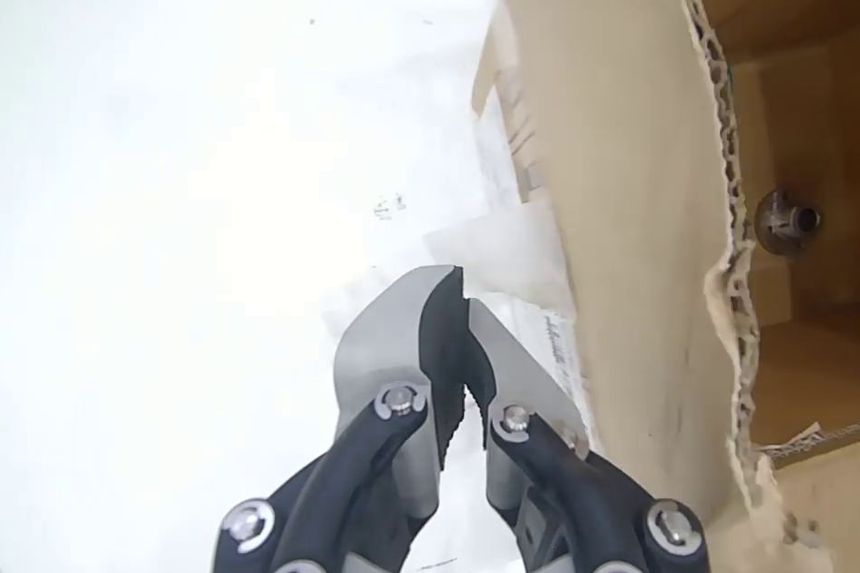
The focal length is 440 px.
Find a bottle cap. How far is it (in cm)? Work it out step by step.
Location: (784, 221)
Edge pixels: (755, 210), (811, 241)
Apparent span = sqrt((811 - 755)**2 + (241 - 210)**2) = 64 px
Actual span ~ 4.8 cm
Distance = focal length * actual span / apparent span = 440 * 4.8 / 64 = 33.0 cm
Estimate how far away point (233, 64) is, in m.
0.303
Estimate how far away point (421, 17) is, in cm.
31.0
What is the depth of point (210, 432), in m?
0.334
